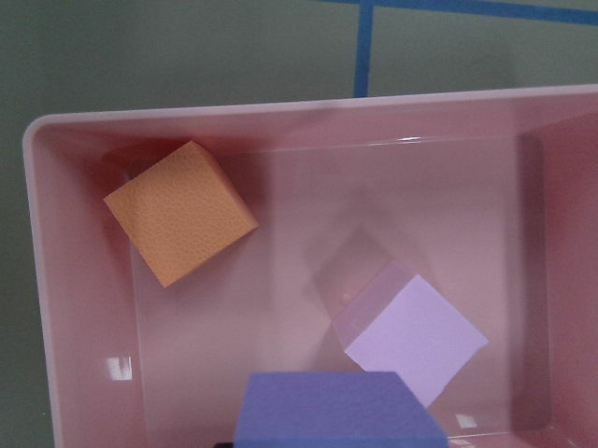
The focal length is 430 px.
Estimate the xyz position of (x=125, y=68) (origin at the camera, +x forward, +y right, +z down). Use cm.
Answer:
(30.4, -12.1, -11.0)

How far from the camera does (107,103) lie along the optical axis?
305 mm

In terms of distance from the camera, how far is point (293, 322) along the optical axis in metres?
0.314

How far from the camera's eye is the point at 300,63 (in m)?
0.308

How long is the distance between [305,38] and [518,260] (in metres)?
0.223

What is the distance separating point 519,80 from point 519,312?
0.169 meters

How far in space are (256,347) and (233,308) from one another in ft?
0.109

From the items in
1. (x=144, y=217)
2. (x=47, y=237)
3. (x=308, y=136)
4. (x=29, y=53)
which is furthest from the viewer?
(x=29, y=53)

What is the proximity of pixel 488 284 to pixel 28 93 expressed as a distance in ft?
1.166

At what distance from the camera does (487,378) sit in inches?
12.66

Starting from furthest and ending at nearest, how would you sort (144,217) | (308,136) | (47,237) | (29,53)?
(29,53)
(308,136)
(144,217)
(47,237)

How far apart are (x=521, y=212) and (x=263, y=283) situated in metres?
0.195

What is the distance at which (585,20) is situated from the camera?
0.312m

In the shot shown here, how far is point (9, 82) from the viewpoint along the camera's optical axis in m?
0.302

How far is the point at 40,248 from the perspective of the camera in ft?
0.693

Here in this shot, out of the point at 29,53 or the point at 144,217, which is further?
the point at 29,53

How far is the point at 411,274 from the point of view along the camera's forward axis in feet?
0.860

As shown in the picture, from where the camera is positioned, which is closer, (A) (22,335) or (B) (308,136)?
(B) (308,136)

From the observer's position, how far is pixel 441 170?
12.29 inches

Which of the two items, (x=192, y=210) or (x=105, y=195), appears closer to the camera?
(x=192, y=210)

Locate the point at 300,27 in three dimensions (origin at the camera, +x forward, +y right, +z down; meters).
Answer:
(0.306, 0.001, -0.140)

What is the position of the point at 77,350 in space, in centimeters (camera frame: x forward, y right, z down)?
(23.4, -12.0, 6.8)

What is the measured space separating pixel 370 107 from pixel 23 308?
10.93 inches
